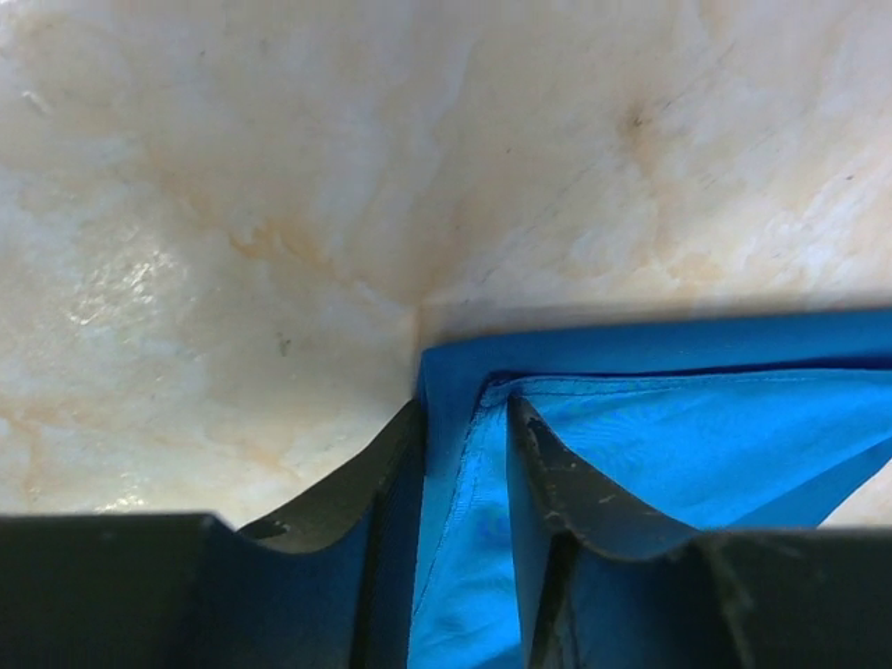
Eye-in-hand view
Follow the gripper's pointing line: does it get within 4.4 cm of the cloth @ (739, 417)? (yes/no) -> no
